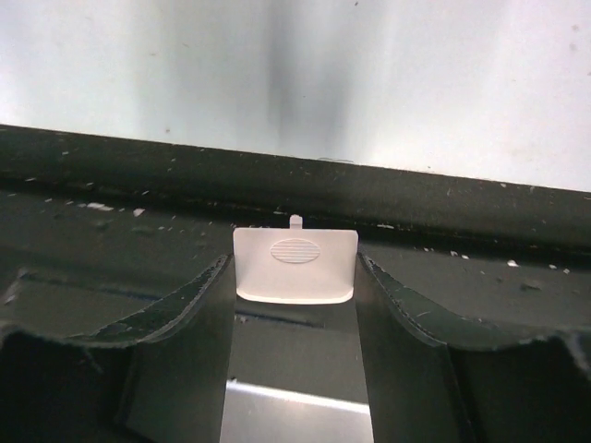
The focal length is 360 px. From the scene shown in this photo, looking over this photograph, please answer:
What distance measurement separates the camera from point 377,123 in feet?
0.587

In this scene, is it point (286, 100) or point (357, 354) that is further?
point (357, 354)

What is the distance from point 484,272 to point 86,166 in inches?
9.37

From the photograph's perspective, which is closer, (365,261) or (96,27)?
(365,261)

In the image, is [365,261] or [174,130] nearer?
[365,261]

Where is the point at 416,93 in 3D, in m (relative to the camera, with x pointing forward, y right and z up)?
(0.172, 0.056, 0.062)

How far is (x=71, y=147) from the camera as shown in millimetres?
211

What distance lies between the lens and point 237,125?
187 millimetres

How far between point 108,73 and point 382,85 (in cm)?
14.0

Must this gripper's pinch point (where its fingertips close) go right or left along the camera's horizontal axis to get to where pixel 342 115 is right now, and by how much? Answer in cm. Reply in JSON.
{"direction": "right", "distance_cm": 2.2}

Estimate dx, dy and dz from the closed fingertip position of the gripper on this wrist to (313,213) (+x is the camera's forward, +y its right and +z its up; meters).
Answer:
(0.056, 0.009, 0.023)

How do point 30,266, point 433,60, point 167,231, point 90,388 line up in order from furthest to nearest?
point 30,266 → point 167,231 → point 433,60 → point 90,388

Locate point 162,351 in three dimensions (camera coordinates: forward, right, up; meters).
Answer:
(0.069, -0.026, -0.024)

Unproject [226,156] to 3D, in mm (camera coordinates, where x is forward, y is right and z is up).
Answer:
(203, -41, 38)

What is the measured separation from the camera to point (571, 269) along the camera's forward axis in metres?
0.190

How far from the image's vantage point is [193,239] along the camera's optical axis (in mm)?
214

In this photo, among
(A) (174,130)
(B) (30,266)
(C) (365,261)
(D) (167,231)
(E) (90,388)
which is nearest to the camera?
(E) (90,388)

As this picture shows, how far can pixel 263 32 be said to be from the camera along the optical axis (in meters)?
0.169

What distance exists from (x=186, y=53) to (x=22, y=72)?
95 mm

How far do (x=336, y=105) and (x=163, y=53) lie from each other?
9.0 cm

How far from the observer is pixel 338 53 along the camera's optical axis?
0.554 feet

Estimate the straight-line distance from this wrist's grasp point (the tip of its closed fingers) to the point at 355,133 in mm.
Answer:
76

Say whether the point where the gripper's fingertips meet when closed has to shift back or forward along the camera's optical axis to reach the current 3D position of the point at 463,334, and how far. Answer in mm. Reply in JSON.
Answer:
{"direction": "back", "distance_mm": 77}

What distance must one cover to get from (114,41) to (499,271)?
234 mm

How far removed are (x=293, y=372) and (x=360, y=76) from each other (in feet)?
0.607

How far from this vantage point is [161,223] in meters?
0.213

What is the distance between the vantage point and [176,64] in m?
0.179
